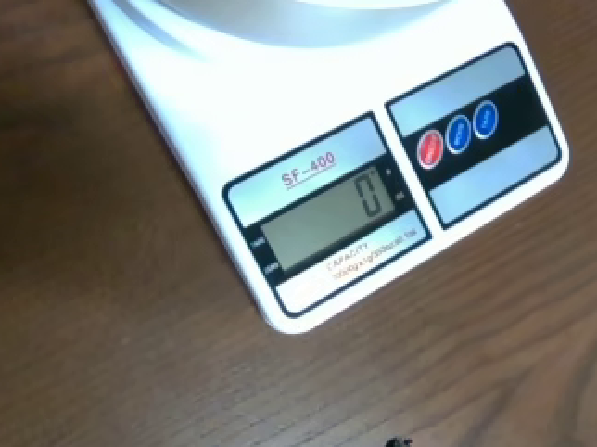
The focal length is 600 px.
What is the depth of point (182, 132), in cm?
21.3
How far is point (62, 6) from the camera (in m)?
0.23
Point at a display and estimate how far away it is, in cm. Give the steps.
Position in the image: (349, 206)
Opposite edges: (272, 247), (384, 188)
Span in pixels = √((384 - 272)² + (247 - 188)²) = 127 px
Real span ≈ 5.0 cm
Distance = focal length × real span / span in pixels = 600 × 5.0 / 127 = 23.6 cm
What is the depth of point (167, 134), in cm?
21.4
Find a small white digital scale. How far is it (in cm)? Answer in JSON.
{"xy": [366, 147], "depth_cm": 23.2}
